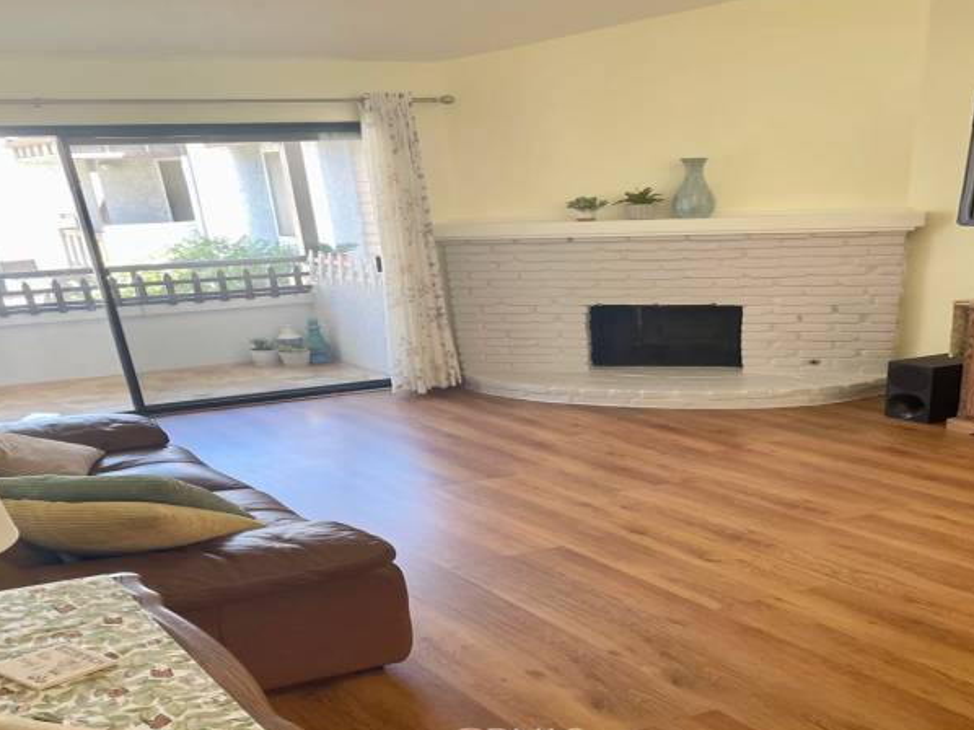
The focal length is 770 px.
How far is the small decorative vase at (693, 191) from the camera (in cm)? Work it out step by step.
Edges: (693, 157), (693, 218)
Physical span ~ 38.7 cm
Apparent span = 218 - 157 = 61 px
Distance = focal length * physical span / apparent span = 770 * 38.7 / 61 = 488.5 cm
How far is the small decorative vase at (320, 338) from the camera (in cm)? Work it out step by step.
Edges: (314, 318), (324, 364)
Physical span ~ 38.1 cm
Apparent span = sqrt((324 - 314)**2 + (364 - 318)**2) = 47 px
Distance = focal length * physical span / apparent span = 770 * 38.1 / 47 = 624.2 cm
